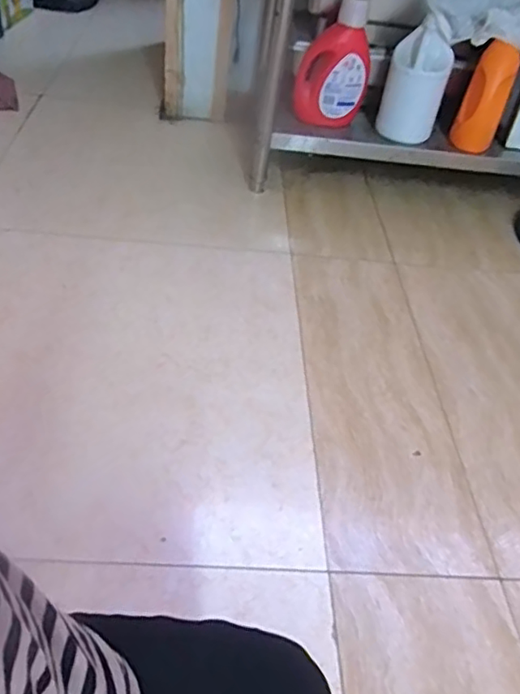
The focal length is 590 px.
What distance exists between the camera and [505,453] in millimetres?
1091

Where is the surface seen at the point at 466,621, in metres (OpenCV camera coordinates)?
(0.292, 0.389, 0.863)

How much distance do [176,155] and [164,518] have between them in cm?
126.4

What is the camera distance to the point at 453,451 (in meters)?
1.073

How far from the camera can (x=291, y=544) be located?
91.6 centimetres

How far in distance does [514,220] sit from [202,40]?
111.8cm

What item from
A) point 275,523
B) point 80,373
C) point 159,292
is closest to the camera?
point 275,523

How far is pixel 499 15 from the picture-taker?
1428mm

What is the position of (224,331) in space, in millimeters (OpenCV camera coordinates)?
(-75, -33, 1226)

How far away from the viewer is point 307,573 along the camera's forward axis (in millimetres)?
885

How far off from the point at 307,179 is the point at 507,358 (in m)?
0.825

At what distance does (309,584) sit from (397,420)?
1.195ft

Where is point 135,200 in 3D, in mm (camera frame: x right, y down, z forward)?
(-342, -400, 1576)

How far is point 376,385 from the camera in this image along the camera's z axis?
1163mm

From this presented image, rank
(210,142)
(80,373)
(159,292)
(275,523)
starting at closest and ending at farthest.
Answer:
(275,523) < (80,373) < (159,292) < (210,142)

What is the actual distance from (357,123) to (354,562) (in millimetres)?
1262

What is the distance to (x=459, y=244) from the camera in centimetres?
161.7

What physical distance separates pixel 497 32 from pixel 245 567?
138.6 centimetres

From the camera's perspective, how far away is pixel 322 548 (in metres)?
0.918

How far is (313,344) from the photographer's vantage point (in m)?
1.233

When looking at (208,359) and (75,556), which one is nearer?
(75,556)

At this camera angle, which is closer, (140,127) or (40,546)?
(40,546)
